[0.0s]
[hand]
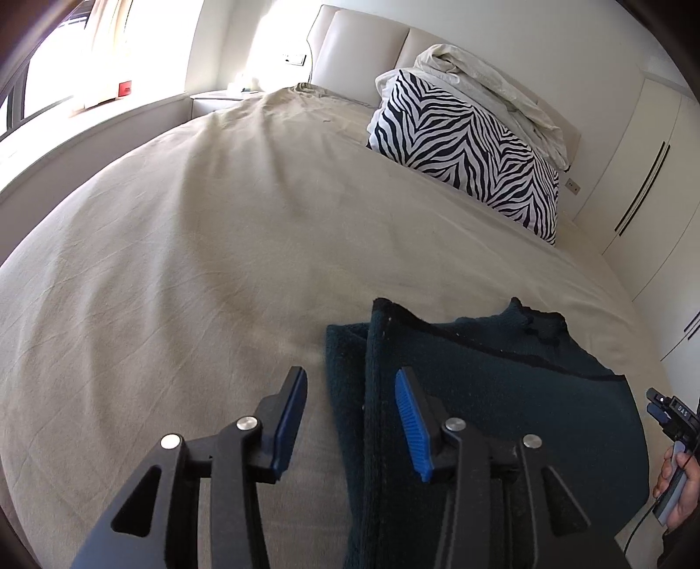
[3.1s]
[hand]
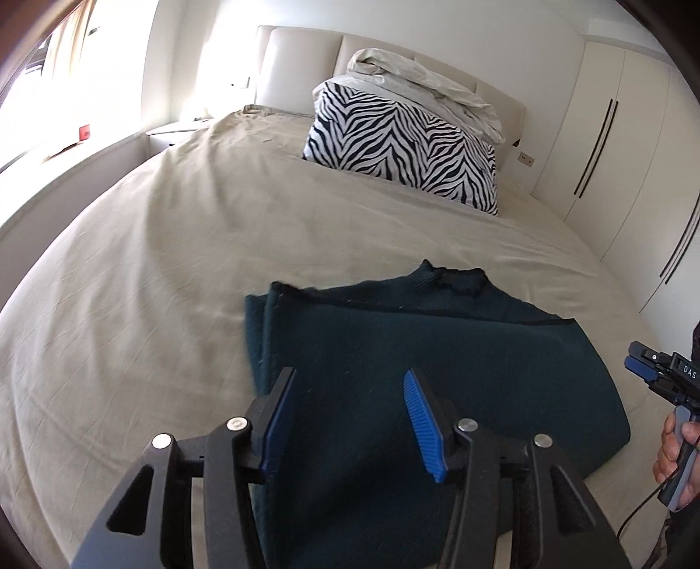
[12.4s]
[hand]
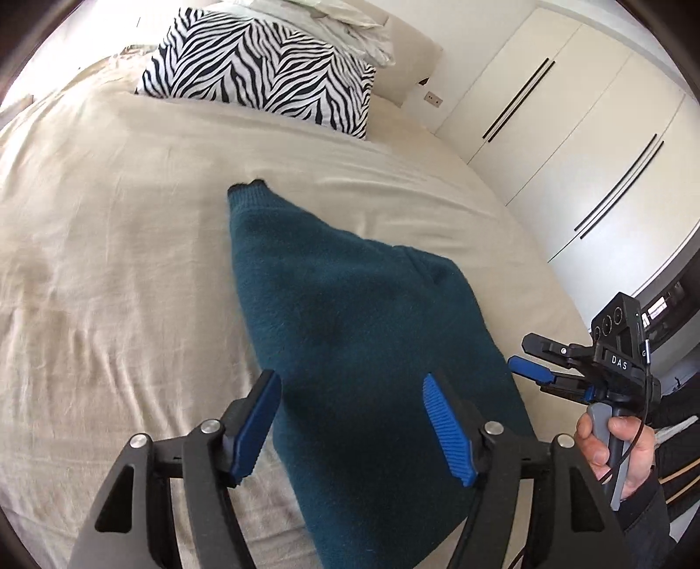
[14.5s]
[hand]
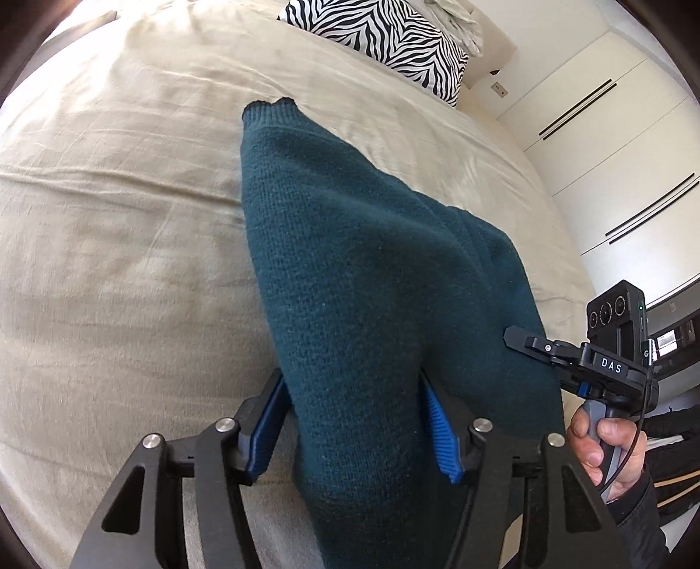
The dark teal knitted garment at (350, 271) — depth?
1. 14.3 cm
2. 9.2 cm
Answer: 2.
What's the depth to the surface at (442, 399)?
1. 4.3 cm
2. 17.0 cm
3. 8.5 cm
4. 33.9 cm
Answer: 3.
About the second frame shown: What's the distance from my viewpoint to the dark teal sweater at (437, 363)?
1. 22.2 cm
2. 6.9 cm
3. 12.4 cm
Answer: 1.
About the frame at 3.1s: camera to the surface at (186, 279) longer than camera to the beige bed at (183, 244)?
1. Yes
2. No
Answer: 2.
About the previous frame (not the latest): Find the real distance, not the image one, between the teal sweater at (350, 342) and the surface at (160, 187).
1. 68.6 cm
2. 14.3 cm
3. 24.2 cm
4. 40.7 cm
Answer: 3.
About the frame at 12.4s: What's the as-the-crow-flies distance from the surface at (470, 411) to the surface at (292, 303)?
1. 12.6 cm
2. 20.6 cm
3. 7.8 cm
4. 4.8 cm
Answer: 1.
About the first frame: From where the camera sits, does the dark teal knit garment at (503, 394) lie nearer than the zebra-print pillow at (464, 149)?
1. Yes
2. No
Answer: 1.
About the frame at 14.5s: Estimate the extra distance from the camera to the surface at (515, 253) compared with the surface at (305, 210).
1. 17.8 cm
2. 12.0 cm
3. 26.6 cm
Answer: 2.
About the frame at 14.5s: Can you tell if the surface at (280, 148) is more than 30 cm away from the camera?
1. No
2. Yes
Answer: 1.
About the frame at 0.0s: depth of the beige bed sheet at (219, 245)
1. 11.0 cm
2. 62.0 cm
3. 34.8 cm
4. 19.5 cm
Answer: 4.
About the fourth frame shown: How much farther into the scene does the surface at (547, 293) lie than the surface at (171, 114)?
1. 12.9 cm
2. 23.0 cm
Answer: 2.
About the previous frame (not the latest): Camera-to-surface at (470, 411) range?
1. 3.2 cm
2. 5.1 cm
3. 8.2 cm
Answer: 3.
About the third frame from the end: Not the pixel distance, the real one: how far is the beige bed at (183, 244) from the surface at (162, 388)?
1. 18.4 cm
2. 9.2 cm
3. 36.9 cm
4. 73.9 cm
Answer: 1.
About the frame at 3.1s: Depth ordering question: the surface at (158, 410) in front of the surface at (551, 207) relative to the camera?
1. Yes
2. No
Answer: 1.
